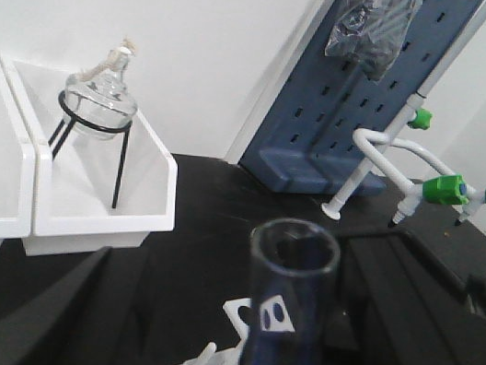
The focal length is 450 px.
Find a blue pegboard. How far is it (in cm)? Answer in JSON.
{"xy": [302, 151], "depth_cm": 96.2}
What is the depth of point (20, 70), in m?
0.545
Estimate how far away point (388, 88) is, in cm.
98.6
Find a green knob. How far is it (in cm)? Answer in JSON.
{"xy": [447, 189], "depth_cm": 63.2}
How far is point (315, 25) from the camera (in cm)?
76.0
